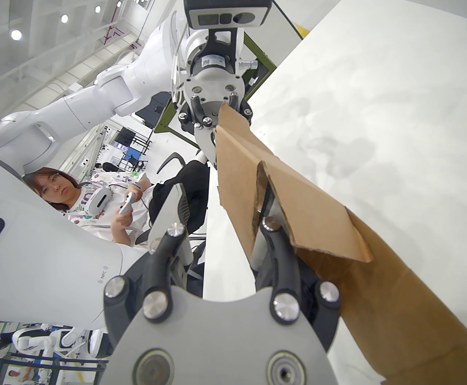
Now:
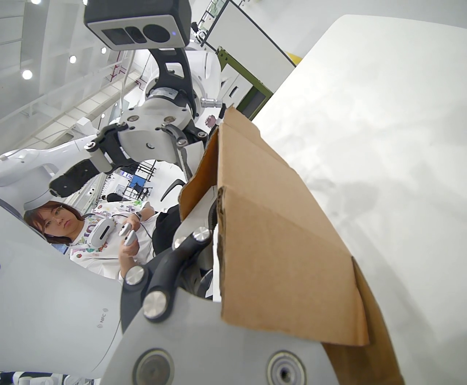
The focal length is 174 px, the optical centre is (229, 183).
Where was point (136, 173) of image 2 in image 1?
[131, 145]
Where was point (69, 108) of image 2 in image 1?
[60, 73]
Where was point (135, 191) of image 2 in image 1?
[130, 164]
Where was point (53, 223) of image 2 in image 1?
[50, 190]
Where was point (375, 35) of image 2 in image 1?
[382, 15]
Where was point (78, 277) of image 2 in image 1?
[79, 238]
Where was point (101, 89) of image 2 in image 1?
[94, 52]
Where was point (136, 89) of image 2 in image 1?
[131, 53]
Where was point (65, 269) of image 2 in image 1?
[66, 230]
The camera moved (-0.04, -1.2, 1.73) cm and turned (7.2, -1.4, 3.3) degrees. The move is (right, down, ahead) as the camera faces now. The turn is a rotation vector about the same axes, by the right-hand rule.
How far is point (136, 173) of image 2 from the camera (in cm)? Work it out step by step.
Same point in image 1: (131, 145)
Lens distortion: small
With the camera's turn undone = (131, 145) rotated by (-7.2, 1.4, -3.3) degrees = (137, 173)
Disparity in x = 137 − 136 = 1 px, too small to triangulate
Depth by eye ≈ 543.0 cm
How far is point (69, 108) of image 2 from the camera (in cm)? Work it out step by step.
Same point in image 1: (60, 73)
Lens distortion: too large to triangulate
Depth by eye ≈ 507.2 cm
